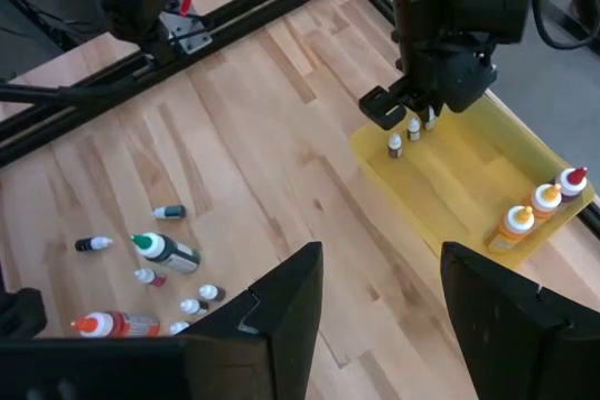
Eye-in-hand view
| fingertip-to-white cap near x=395, y=139 distance (meters) | 0.411 |
| the translucent yellow tray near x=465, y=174 offset from the fingertips along pointing direction (meters) | 0.398 |
| the translucent yellow tray left-right relation to gripper | right |
